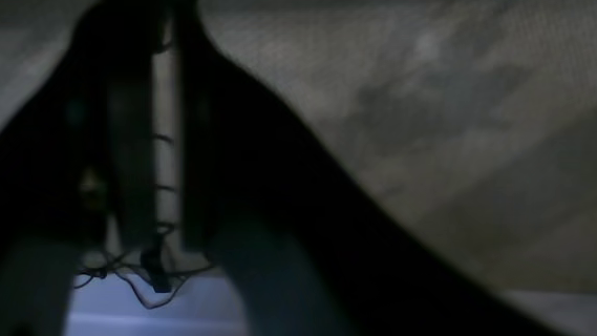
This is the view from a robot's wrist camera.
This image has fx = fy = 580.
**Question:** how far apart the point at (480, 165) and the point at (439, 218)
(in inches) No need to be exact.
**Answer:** 5 inches

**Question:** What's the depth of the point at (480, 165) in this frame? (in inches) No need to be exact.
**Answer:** 37 inches

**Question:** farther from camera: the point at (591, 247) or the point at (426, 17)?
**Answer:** the point at (591, 247)

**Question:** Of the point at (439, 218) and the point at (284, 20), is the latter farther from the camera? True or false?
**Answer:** false

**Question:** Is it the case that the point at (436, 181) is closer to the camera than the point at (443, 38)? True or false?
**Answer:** false

